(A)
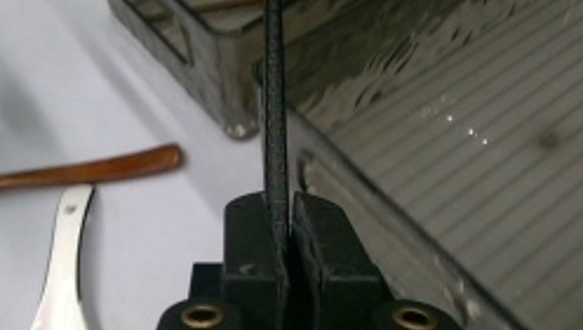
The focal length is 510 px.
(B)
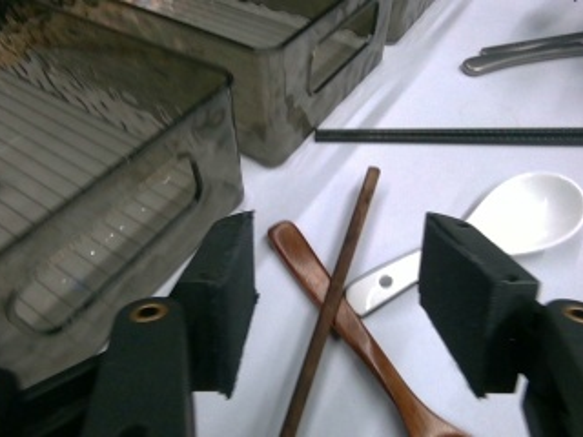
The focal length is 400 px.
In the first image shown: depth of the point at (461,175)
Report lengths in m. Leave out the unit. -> 0.27
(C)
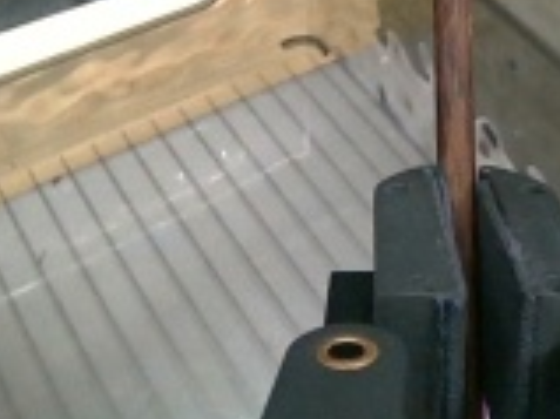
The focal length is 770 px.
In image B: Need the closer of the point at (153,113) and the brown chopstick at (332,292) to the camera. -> brown chopstick at (332,292)
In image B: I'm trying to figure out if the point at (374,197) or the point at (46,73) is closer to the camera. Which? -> point at (374,197)
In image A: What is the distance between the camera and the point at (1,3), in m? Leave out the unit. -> 0.35
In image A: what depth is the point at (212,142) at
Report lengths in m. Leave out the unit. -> 0.28
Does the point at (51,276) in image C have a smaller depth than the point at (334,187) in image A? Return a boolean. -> False
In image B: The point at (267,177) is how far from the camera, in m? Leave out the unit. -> 0.24
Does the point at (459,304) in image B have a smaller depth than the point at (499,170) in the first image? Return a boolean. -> True
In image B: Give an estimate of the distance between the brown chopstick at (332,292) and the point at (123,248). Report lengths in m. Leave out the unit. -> 0.11
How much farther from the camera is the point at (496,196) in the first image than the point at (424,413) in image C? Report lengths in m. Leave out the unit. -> 0.18
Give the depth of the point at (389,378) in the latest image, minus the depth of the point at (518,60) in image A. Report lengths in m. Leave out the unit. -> -0.24
